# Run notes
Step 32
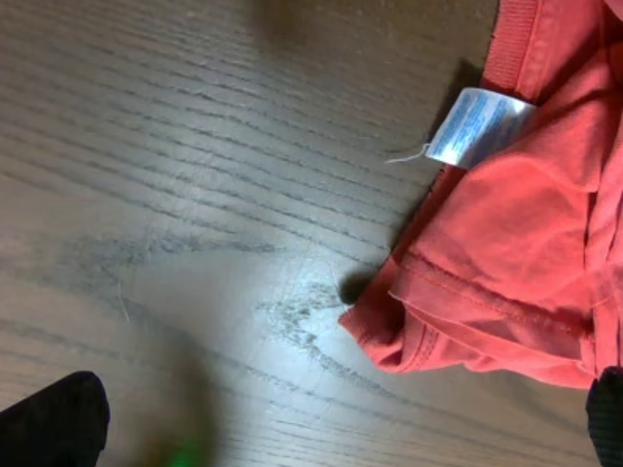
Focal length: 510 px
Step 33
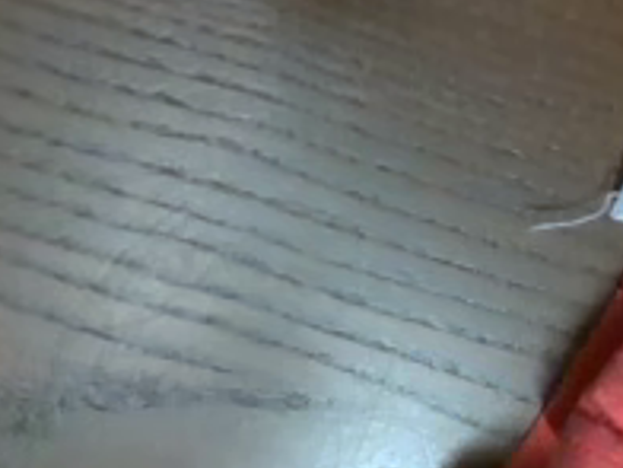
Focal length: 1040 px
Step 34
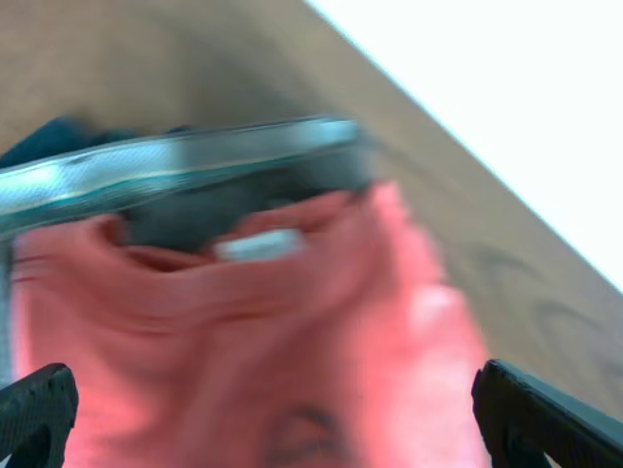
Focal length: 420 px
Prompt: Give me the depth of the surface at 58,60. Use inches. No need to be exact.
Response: 11 inches

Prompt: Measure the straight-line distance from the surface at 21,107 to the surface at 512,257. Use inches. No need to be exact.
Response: 18 inches

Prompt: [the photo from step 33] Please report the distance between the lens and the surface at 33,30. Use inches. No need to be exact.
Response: 8 inches

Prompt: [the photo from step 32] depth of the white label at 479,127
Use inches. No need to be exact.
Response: 8 inches

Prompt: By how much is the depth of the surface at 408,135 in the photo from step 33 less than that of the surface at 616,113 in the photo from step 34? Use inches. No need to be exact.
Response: 6 inches

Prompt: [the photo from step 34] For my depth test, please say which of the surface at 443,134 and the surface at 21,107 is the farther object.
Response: the surface at 443,134

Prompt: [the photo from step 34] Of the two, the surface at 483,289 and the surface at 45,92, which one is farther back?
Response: the surface at 483,289

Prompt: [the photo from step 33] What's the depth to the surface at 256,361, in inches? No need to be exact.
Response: 9 inches

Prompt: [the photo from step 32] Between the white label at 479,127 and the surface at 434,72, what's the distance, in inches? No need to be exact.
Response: 1 inch

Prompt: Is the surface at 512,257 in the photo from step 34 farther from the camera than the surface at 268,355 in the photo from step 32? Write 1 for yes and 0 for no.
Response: 1

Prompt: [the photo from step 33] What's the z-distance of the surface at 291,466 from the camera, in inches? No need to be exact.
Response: 9 inches

